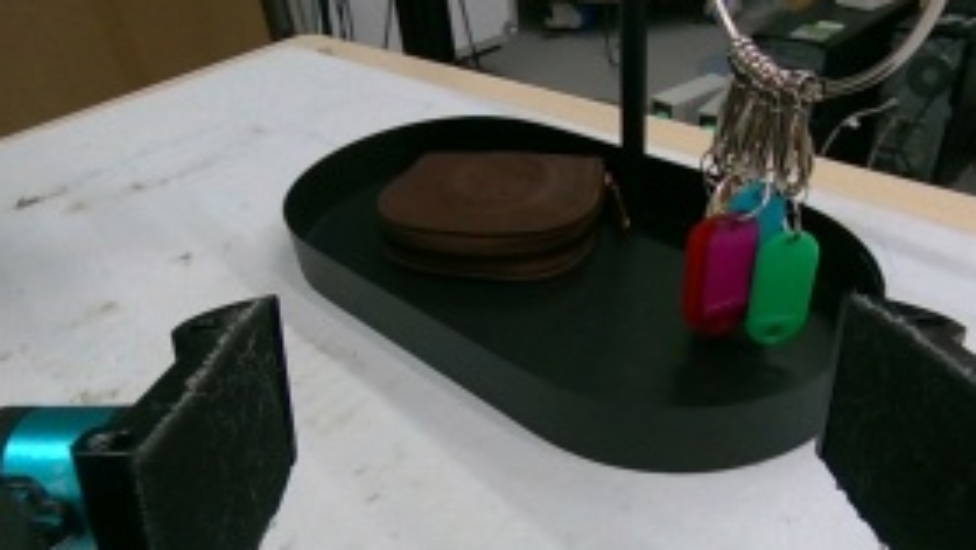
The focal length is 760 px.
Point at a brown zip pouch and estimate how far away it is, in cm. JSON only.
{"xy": [488, 215], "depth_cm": 34.8}
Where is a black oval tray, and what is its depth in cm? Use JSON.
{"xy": [571, 348], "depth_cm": 31.1}
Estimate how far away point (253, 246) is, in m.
0.411
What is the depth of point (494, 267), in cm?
34.8
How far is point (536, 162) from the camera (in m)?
0.385
